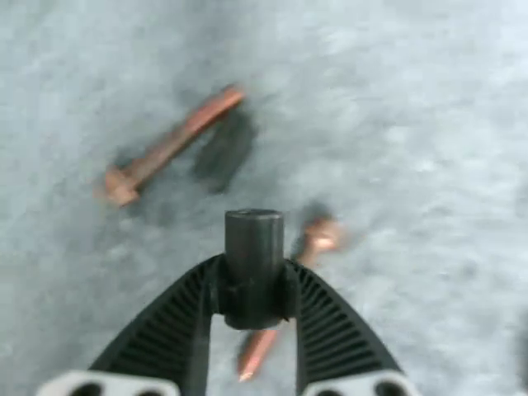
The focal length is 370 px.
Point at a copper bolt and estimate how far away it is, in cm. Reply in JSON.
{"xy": [121, 181], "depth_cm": 15.4}
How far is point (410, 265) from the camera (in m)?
0.175
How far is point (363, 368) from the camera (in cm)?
8.1
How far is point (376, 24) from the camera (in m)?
0.199
